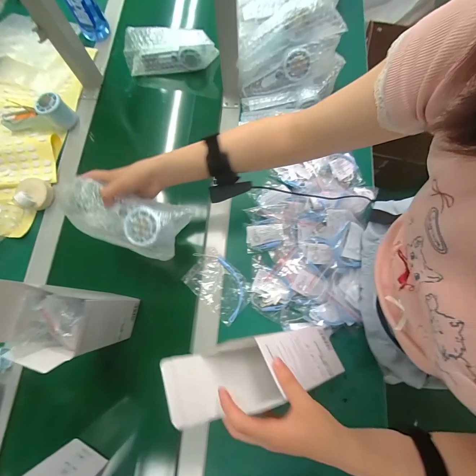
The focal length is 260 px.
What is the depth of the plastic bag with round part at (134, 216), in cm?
39.9
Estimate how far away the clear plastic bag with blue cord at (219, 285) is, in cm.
49.7
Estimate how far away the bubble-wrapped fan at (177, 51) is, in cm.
59.6
